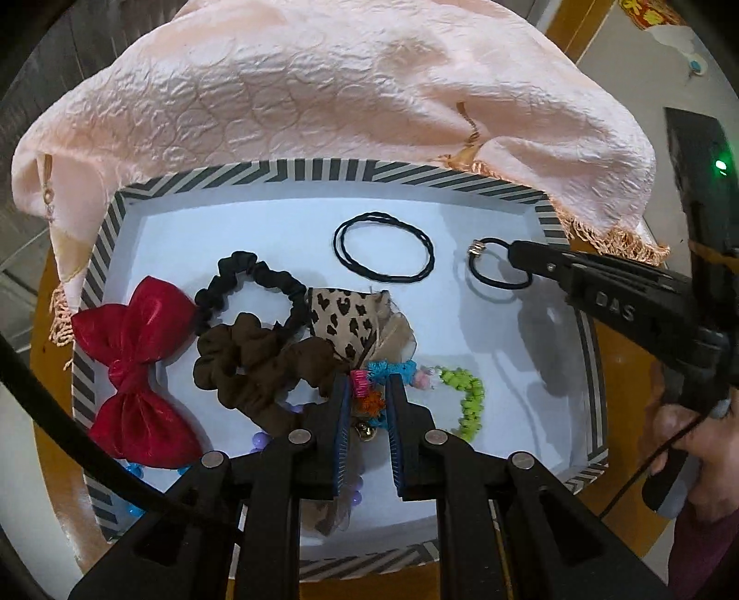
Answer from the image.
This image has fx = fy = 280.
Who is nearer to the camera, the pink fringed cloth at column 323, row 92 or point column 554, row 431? The pink fringed cloth at column 323, row 92 is closer to the camera.
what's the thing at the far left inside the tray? it's a shiny red bow.
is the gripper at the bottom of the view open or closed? partly open
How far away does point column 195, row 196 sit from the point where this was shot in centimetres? Around 15.6 cm.
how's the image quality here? fairly clear, a bit grainy
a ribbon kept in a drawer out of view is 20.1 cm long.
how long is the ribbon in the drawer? 20.1 cm
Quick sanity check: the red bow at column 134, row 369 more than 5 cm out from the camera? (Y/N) Y
